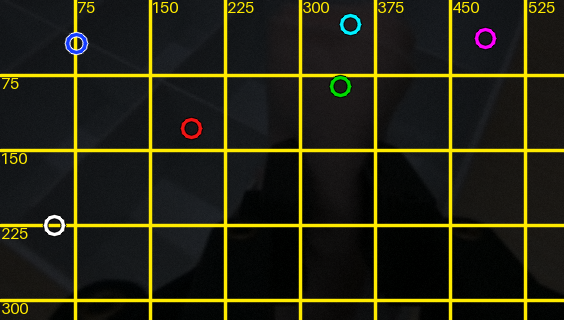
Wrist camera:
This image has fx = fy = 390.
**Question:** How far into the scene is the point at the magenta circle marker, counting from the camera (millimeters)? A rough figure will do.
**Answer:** 214 mm

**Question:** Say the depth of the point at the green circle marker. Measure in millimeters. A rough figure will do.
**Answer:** 87 mm

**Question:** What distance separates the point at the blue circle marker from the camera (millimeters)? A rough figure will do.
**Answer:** 186 mm

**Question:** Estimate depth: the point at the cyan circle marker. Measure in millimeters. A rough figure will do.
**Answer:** 87 mm

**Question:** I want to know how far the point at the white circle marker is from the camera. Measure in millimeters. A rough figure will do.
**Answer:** 155 mm

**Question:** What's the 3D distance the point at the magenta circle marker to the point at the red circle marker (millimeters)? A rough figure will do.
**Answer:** 171 mm

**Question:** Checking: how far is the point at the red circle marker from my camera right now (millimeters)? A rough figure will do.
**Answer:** 189 mm

